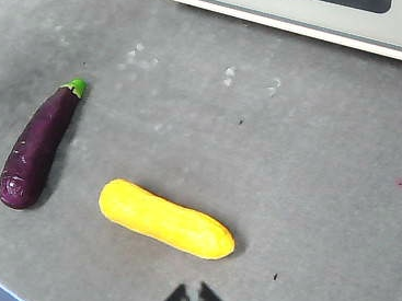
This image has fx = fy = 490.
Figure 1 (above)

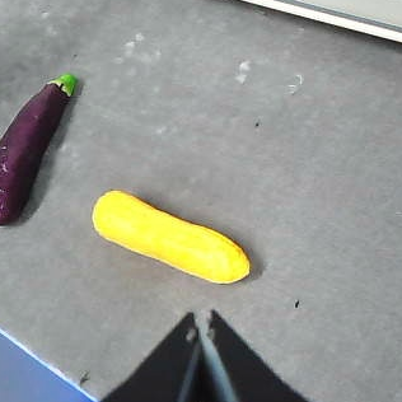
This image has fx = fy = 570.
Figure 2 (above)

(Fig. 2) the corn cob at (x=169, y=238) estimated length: 0.13 meters
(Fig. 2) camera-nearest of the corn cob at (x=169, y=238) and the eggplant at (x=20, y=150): the corn cob
